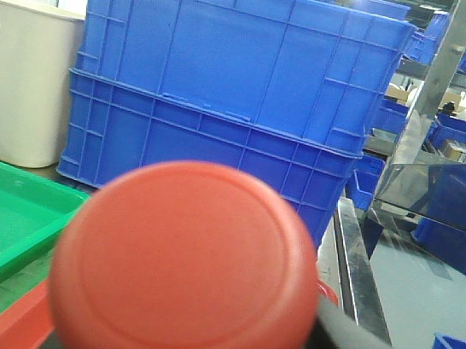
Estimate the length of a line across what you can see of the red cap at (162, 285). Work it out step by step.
Actual size ≈ 4.6 cm
Opposite edges: (49, 285), (316, 285)
Size in the image = 316 − 49 = 267 px
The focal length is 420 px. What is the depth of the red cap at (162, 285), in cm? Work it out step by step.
Depth = focal length × actual size ÷ size in the image = 420 × 4.6 ÷ 267 = 7.2 cm
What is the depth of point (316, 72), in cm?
50.6
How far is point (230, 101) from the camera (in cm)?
54.3
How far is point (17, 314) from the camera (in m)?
0.312
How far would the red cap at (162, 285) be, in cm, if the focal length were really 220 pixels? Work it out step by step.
Depth = focal length × actual size ÷ size in the image = 220 × 4.6 ÷ 267 = 3.8 cm
